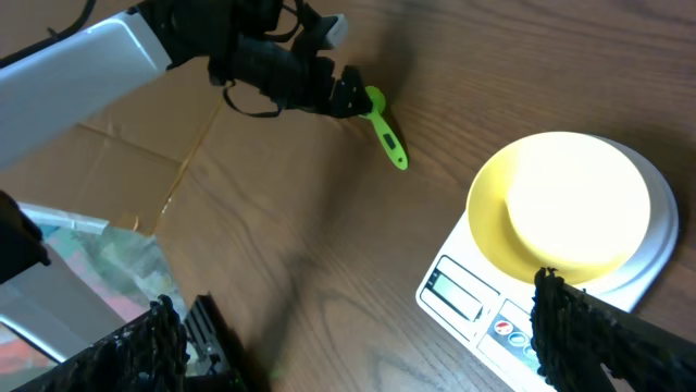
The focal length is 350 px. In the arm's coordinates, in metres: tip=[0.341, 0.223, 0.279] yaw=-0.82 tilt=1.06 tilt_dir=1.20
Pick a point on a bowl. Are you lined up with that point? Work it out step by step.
Bowl: pixel (559, 199)
Where the gripper would land, going straight down: (552, 358)
Gap right in the picture: about 0.042 m
Gap up in the picture: about 0.115 m
Picture right, in the arm's axes = (cos(yaw), sin(yaw)) = (cos(-0.82), sin(-0.82)) = (0.682, -0.731)
Picture up, in the arm's axes = (-sin(yaw), cos(yaw)) = (0.731, 0.682)
Move = gap right * picture right + gap up * picture up = 0.042 * (0.682, -0.731) + 0.115 * (0.731, 0.682) = (0.113, 0.048) m
New position = tip + move = (0.341, 0.223) + (0.113, 0.048) = (0.454, 0.271) m
Length of the move = sqrt(0.113^2 + 0.048^2) = 0.123 m
Lined up (within 0.02 m)? 0.123 >= 0.02, so no
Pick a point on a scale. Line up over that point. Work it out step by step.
Scale: pixel (474, 298)
Where the gripper would land, going straight down: (552, 358)
Gap right in the picture: about -0.051 m
Gap up in the picture: about 0.051 m
Picture right, in the arm's axes = (cos(yaw), sin(yaw)) = (cos(-0.82), sin(-0.82)) = (0.682, -0.731)
Picture up, in the arm's axes = (-sin(yaw), cos(yaw)) = (0.731, 0.682)
Move = gap right * picture right + gap up * picture up = -0.051 * (0.682, -0.731) + 0.051 * (0.731, 0.682) = (0.002, 0.072) m
New position = tip + move = (0.341, 0.223) + (0.002, 0.072) = (0.343, 0.295) m
Length of the move = sqrt(0.002^2 + 0.072^2) = 0.072 m
Lined up before moving (within 0.02 m)? 0.072 >= 0.02, so no
